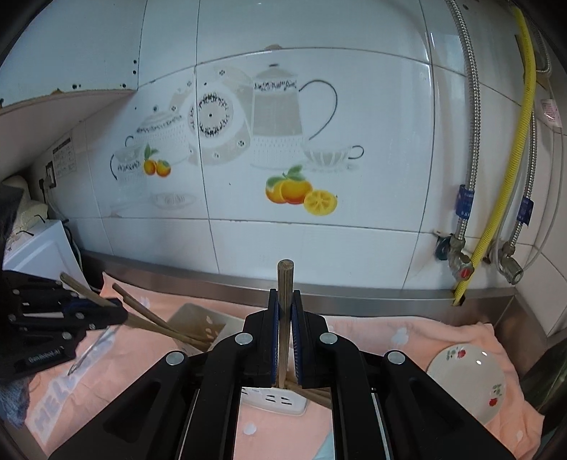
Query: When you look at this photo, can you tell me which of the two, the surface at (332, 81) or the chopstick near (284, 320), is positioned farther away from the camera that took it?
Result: the surface at (332, 81)
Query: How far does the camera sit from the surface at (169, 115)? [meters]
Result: 0.276 m
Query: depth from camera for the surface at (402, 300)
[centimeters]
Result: 31.2 cm
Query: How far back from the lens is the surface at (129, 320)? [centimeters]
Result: 15.9 cm
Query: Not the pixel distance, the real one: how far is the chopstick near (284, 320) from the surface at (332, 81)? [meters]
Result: 0.268 m
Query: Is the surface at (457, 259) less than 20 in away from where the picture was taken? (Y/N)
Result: Y
